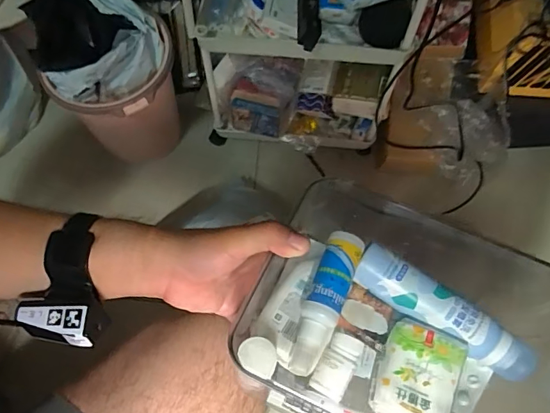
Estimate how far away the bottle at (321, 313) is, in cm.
36.4
